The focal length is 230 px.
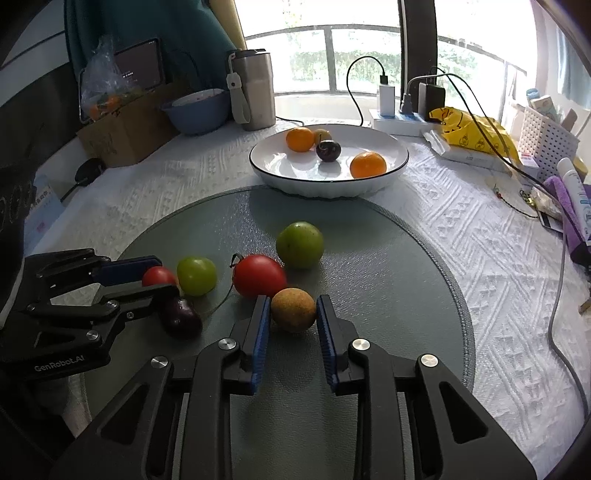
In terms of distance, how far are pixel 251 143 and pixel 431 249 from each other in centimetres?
31.4

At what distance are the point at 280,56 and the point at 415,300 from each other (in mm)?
2072

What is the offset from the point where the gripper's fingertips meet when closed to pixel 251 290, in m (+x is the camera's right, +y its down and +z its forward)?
(-0.025, -0.007, 0.002)

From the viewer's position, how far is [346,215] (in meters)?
0.194

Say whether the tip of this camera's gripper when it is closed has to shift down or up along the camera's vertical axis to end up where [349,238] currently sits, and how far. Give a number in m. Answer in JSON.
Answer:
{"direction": "up", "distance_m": 0.039}

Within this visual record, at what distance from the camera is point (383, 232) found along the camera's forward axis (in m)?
0.174

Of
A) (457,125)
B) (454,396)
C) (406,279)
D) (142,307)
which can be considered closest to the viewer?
(454,396)

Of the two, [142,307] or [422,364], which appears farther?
[142,307]

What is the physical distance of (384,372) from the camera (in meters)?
0.061

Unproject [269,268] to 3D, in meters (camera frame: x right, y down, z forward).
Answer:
(-0.014, 0.016, 0.133)

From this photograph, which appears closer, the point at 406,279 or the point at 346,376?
the point at 346,376

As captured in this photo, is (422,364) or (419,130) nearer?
(422,364)

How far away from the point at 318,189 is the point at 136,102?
432 millimetres

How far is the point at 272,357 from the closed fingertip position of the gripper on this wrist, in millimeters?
34

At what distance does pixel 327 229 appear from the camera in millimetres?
184

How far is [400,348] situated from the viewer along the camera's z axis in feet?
0.360

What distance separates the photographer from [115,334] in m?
0.087

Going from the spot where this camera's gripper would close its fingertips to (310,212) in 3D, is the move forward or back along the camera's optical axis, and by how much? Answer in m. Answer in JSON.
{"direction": "forward", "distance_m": 0.073}

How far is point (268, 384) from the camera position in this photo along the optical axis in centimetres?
10.6

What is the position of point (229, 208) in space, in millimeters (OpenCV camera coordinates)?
(-63, -33, 222)

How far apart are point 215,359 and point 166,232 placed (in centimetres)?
18.2

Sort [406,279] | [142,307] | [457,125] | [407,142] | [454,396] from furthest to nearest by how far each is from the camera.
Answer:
[407,142] → [457,125] → [406,279] → [142,307] → [454,396]

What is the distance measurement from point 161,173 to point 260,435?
37.5 centimetres

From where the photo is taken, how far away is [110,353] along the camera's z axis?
12.0 centimetres

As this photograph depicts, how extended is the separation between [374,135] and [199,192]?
0.778ft

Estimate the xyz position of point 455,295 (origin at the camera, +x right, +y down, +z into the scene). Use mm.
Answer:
(112, 37, 123)

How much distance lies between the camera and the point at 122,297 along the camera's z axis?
10.6 cm
